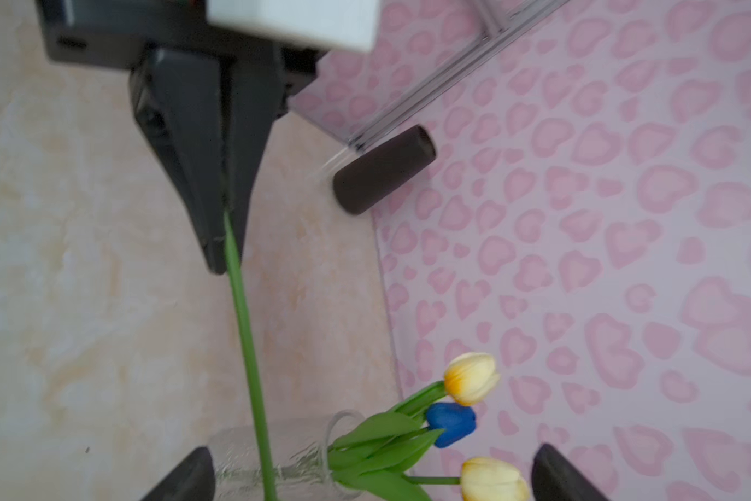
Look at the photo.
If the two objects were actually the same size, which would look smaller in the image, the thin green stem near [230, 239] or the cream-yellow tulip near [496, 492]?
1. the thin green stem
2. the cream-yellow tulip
2. the cream-yellow tulip

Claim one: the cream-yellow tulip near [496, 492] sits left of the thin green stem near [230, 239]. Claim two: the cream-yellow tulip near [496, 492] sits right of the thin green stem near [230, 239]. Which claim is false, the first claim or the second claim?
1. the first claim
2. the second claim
1. the first claim

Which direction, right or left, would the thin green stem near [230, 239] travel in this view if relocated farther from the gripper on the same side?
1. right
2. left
2. left

